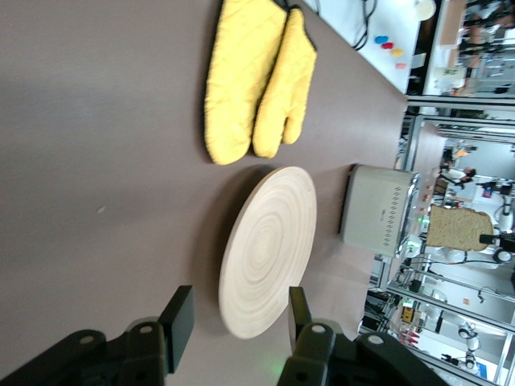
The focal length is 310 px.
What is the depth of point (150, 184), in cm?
34.1
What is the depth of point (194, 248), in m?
0.42
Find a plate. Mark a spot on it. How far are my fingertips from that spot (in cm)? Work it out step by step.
Where the fingertips would meet: at (240, 314), depth ≈ 16.4 cm
Plate: at (269, 242), depth ≈ 56.8 cm
Forward = object depth − fingertip depth = 56.8 − 16.4 = 40.4 cm
Right of the fingertips ≈ 2.8 cm
Down from the fingertips ≈ 2.1 cm
Straight-line distance = √(forward² + right² + down²) = √(40.4² + 2.8² + 2.1²) = 40.6 cm
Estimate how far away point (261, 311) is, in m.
0.56
